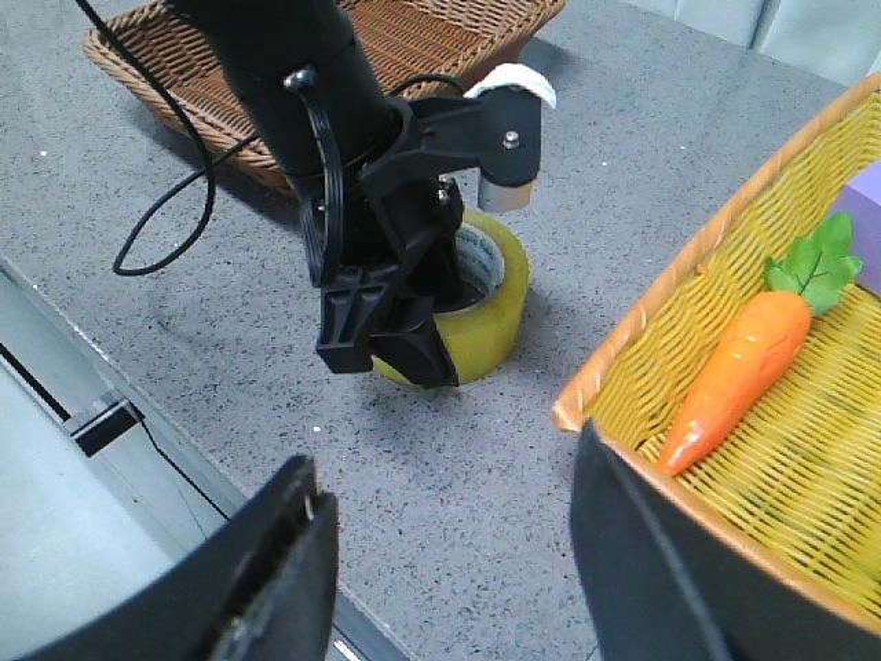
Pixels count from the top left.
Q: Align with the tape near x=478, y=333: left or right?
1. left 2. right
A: 2
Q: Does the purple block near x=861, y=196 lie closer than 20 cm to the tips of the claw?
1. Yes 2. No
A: 2
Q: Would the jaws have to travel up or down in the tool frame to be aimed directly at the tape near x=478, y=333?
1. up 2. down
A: 2
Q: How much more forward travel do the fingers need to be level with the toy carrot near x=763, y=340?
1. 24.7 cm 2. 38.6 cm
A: 1
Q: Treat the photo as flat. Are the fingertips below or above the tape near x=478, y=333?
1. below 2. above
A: 1
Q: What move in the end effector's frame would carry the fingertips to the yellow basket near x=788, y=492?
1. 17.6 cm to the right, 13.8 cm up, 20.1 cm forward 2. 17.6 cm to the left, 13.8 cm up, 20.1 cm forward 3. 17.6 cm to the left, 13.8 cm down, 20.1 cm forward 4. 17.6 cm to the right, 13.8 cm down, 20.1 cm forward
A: 4
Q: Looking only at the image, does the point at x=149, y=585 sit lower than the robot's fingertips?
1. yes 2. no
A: 1
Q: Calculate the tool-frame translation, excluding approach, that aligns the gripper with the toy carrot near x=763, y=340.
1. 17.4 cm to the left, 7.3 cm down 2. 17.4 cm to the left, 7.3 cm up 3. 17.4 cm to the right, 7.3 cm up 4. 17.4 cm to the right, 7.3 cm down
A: 4
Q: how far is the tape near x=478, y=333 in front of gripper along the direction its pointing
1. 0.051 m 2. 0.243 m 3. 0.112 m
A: 2
